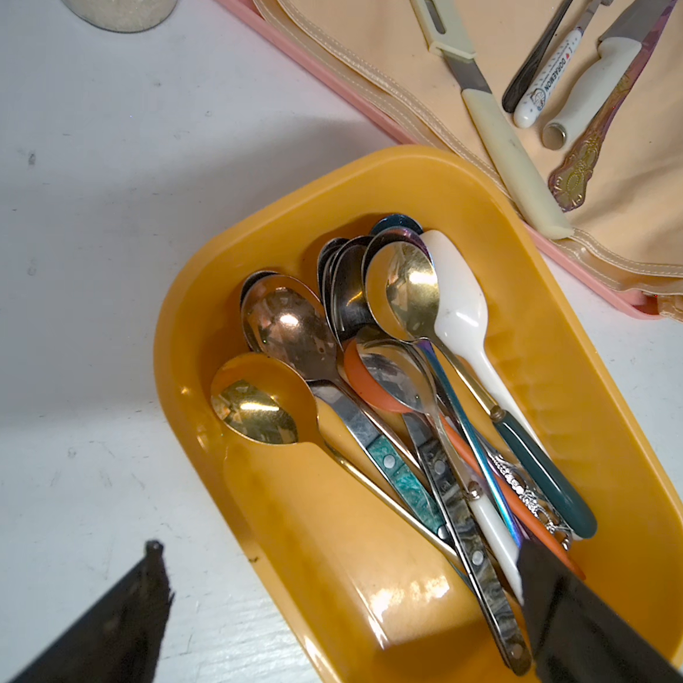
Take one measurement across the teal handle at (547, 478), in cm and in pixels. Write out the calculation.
True span ≈ 8.2 cm
Opposite edges: (499, 420), (594, 534)
Span in pixels = √((594 - 499)² + (534 - 420)²) = 148 px
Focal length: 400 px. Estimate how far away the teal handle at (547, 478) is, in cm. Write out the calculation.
Distance = focal length · true span / span in pixels = 400 · 8.2 / 148 = 22.2 cm
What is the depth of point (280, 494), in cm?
19.9
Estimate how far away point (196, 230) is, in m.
0.21
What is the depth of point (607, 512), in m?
0.21
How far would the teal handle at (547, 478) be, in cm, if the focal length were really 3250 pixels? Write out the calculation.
Distance = focal length · true span / span in pixels = 3250 · 8.2 / 148 = 180.1 cm
